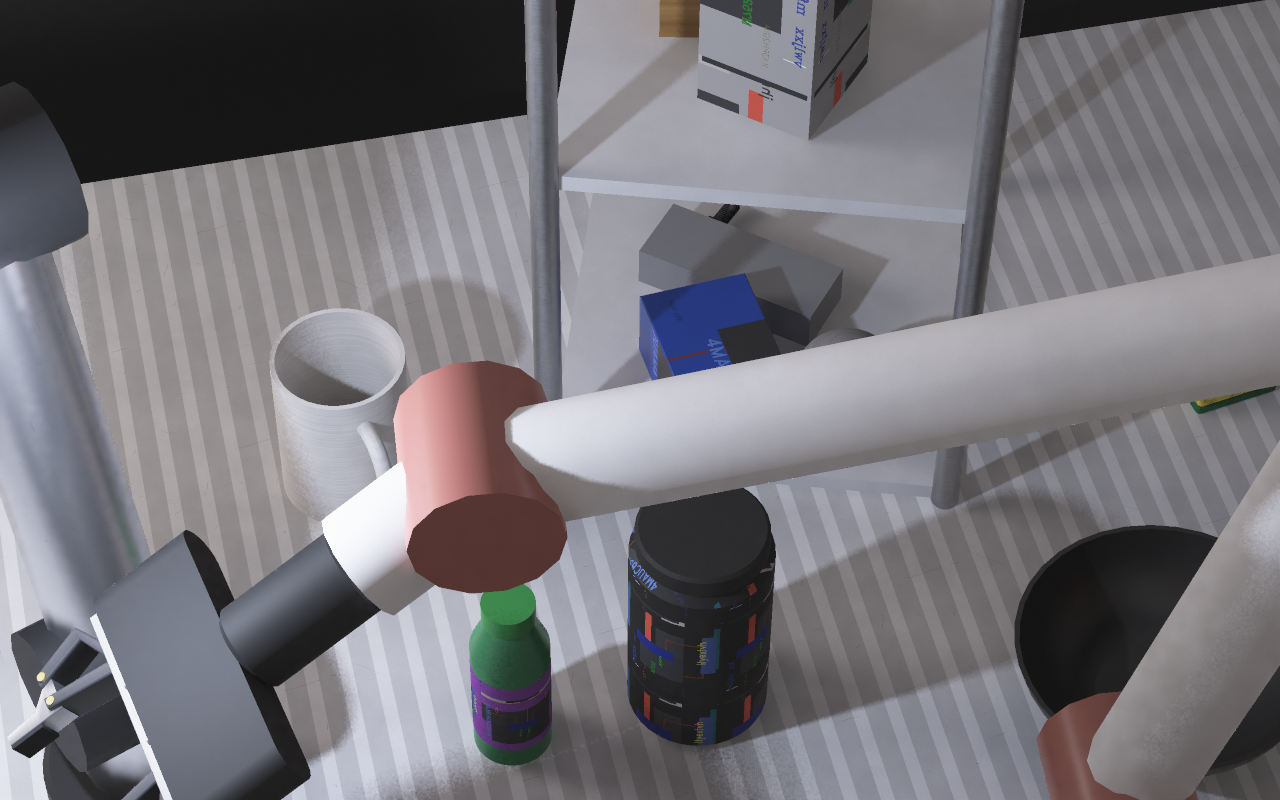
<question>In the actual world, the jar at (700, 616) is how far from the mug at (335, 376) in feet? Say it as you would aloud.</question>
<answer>one foot</answer>
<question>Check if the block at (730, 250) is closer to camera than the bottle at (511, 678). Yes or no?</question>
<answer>no</answer>
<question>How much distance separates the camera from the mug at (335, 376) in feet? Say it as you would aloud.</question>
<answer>six feet</answer>
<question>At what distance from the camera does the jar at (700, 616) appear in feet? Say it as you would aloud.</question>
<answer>six feet</answer>
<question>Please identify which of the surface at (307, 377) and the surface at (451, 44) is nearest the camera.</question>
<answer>the surface at (307, 377)</answer>
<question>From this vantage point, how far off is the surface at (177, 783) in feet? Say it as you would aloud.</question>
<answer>five feet</answer>
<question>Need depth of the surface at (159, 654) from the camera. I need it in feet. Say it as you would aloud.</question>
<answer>five feet</answer>
